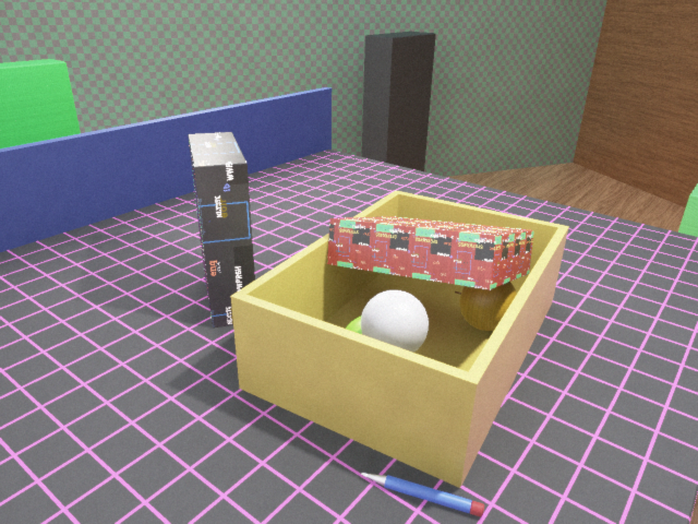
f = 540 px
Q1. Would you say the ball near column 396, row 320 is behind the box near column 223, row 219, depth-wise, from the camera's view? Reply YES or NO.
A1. NO

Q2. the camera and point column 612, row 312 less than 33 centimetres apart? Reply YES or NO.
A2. NO

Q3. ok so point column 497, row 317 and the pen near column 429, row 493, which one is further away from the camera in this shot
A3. Point column 497, row 317

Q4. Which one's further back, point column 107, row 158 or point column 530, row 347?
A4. Point column 107, row 158

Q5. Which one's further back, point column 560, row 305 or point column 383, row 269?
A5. Point column 560, row 305

